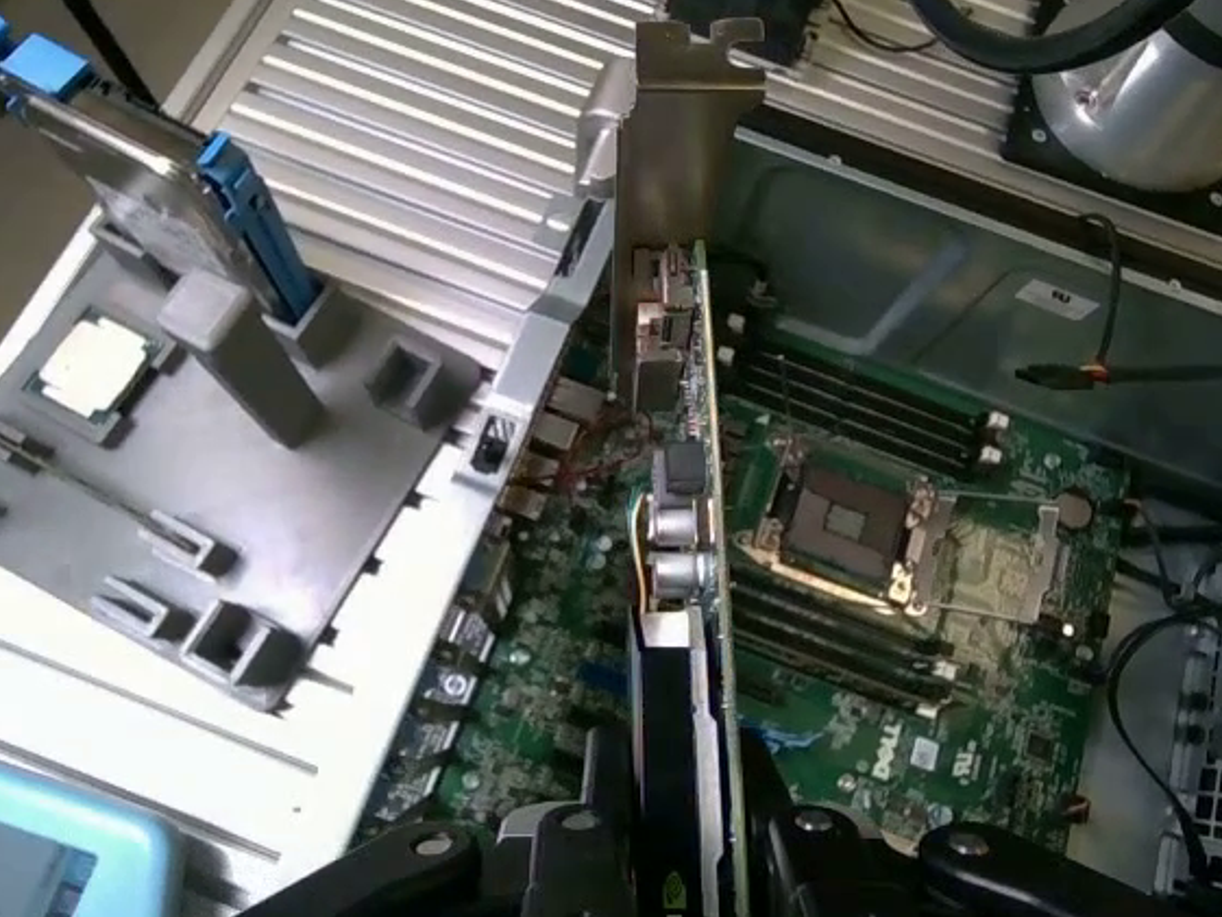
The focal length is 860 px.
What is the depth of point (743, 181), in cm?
36.4
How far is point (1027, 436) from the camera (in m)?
0.464
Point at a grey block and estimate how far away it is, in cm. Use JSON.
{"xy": [210, 314], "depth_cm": 31.9}
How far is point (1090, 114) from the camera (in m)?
0.520
